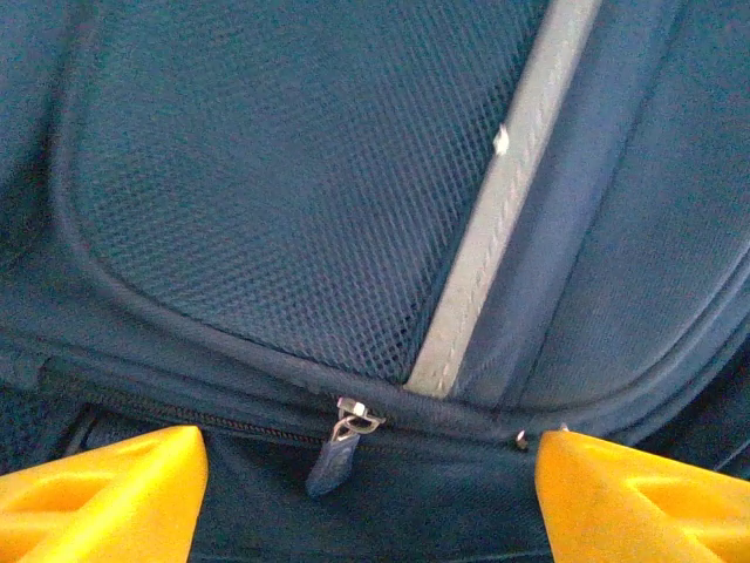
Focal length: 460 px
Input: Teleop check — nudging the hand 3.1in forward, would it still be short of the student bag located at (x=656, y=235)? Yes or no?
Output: No.
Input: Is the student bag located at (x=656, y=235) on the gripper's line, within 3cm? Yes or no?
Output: No.
